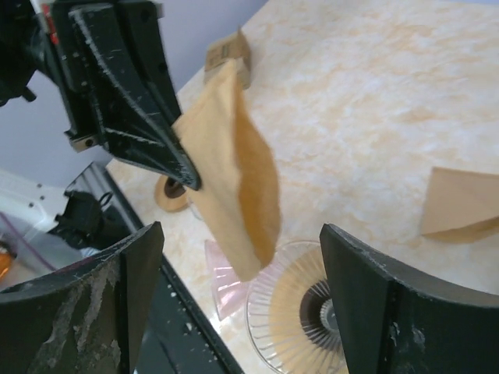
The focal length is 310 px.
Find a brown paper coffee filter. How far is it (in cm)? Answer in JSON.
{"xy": [236, 200], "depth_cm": 15.7}
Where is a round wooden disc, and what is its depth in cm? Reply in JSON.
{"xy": [174, 202], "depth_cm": 60.5}
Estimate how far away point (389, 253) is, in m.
0.399
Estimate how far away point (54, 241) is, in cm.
73.7
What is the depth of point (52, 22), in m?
0.166
